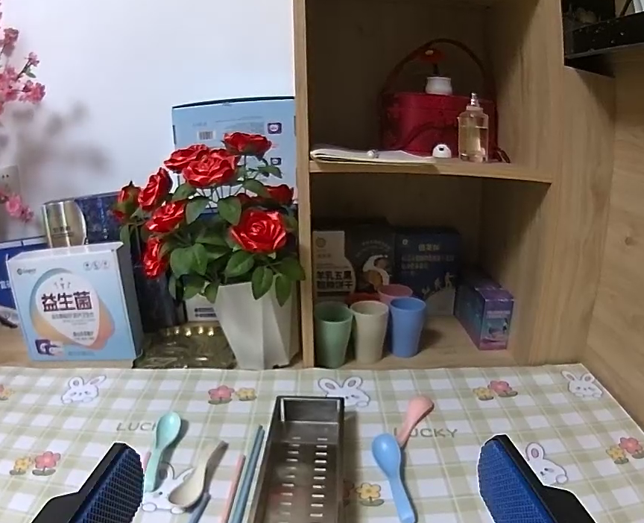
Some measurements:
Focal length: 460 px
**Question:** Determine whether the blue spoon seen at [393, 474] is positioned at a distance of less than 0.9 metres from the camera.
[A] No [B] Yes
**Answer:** [B]

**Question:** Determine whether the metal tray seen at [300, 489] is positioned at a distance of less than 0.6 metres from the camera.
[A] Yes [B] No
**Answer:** [A]

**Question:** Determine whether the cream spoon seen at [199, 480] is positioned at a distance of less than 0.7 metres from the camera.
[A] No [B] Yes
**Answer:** [B]

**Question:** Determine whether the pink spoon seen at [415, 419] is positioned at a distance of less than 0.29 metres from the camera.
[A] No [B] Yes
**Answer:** [A]

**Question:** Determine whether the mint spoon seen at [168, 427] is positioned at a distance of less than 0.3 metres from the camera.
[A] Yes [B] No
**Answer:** [B]

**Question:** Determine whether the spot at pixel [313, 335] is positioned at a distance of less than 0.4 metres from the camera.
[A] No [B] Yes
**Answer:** [A]

